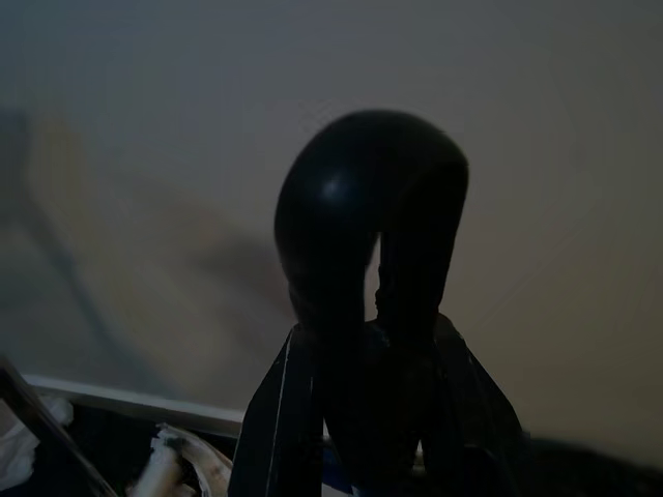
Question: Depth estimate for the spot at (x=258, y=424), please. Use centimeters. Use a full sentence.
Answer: From the viewpoint of this photo, the spot at (x=258, y=424) is 6.9 centimeters away.

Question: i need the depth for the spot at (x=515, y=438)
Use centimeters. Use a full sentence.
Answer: The spot at (x=515, y=438) lies at roughly 6.7 centimeters from the camera.

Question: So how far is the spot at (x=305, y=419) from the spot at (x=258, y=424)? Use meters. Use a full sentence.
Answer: The spot at (x=258, y=424) lies at a distance from the spot at (x=305, y=419) of about 0.008 meters.

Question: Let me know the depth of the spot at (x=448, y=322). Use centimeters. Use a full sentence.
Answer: In camera coordinates, the spot at (x=448, y=322) has a depth of 8.7 centimeters.

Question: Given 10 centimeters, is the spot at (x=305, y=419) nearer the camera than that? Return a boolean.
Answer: True

